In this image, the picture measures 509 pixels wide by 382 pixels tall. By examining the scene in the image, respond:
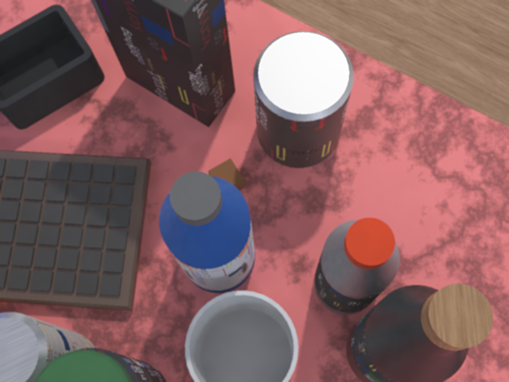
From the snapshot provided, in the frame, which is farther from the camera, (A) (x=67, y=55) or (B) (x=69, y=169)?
(A) (x=67, y=55)

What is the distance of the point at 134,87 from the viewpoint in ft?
1.998

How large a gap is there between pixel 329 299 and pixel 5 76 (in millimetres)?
360

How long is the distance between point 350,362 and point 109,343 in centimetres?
19.4

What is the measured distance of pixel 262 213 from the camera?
0.569m

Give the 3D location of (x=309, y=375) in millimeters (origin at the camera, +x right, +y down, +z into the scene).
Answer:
(44, 146, 528)

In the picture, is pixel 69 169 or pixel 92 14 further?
pixel 92 14

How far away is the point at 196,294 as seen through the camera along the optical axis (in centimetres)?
55.0

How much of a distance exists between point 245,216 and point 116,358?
0.396 feet

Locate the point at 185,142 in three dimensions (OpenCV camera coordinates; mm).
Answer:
(-61, -43, 591)

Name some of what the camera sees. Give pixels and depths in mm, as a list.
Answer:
- tray (40, 58): 617 mm
- can (301, 97): 481 mm

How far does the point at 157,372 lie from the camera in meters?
0.513

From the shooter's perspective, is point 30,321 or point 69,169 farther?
point 69,169

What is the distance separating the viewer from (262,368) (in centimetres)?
52.7

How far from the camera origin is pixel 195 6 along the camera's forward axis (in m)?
0.431

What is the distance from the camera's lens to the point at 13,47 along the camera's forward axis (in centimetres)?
59.0

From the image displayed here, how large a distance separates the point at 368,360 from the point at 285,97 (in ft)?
0.629

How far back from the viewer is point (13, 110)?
1.855 ft
